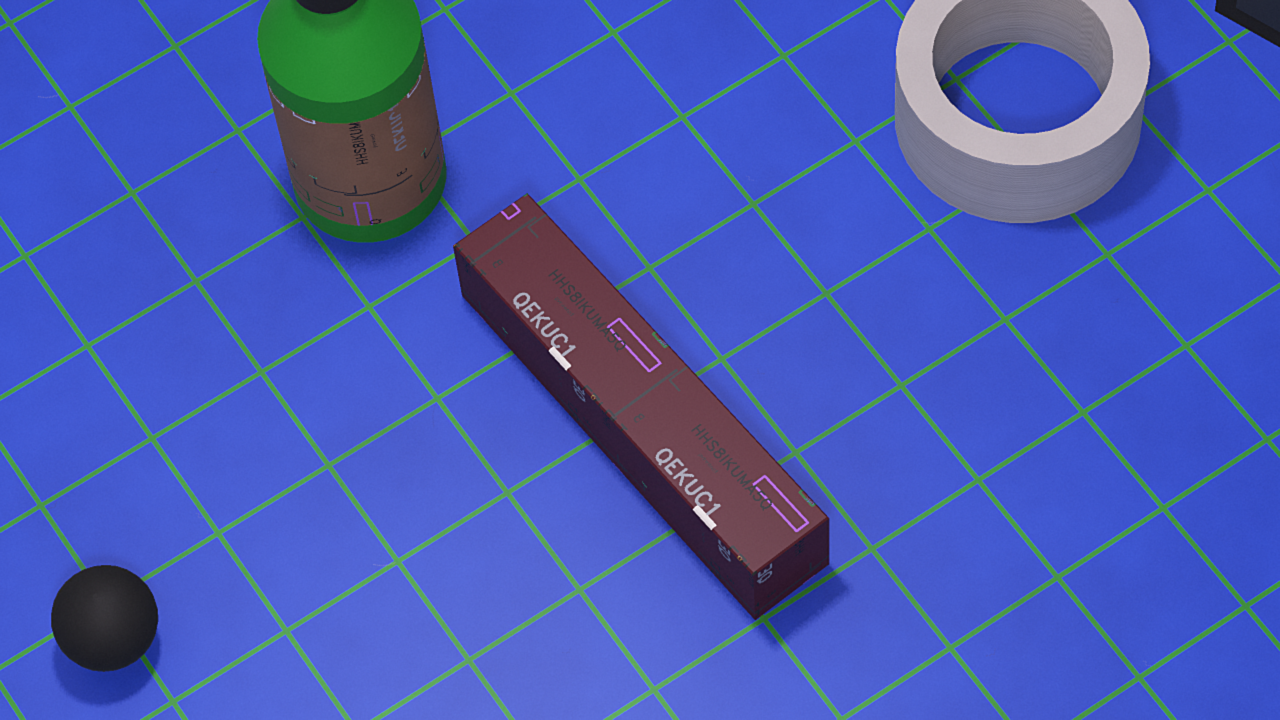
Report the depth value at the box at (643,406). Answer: 1.52 m
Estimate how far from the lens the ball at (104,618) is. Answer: 1.49 m
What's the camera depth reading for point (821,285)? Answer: 1.60 m
